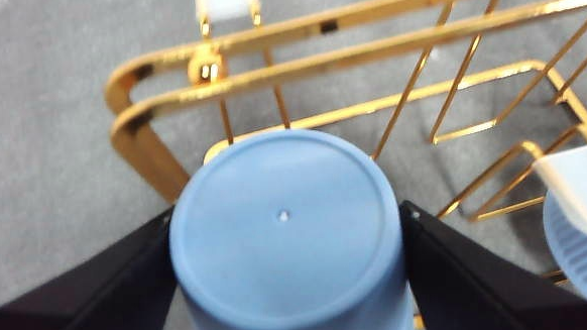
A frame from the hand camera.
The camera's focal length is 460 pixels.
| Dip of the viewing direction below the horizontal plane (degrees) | 68° |
